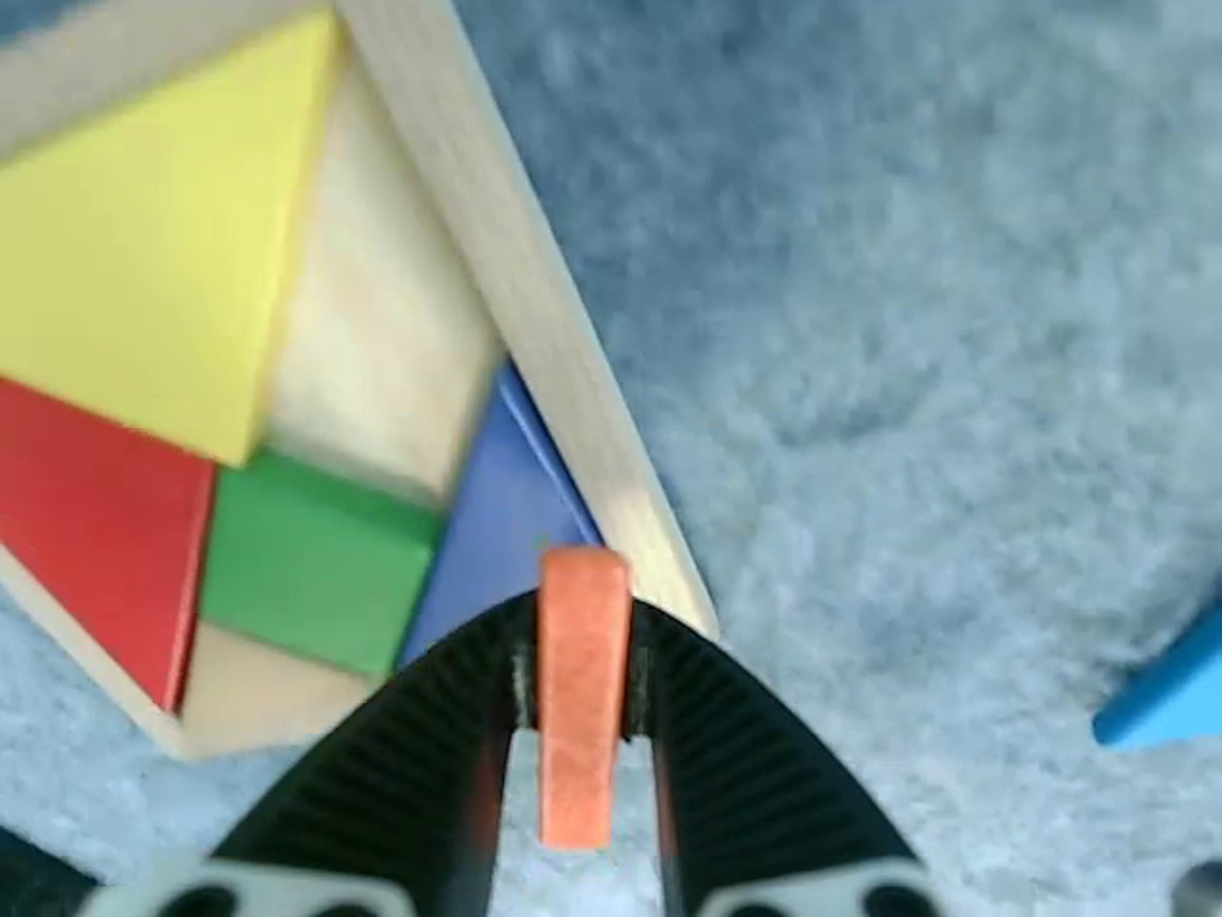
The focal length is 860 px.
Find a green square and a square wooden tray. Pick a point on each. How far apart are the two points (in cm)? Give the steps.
Green square: at (316, 562), depth ≈ 14.4 cm
Square wooden tray: at (518, 287), depth ≈ 11.5 cm
Offset across the image ≈ 5.5 cm
Depth offset = 14.4 − 11.5 = 2.9 cm
Straight-line distance = √(offset across the image² + depth offset²) = √(5.5² + 2.9²) = 6.2 cm
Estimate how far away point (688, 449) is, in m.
0.136
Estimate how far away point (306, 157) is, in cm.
10.9
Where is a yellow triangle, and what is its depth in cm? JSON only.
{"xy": [174, 230], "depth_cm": 11.5}
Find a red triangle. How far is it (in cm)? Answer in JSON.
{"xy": [96, 554], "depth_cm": 14.9}
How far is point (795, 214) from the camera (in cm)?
11.5
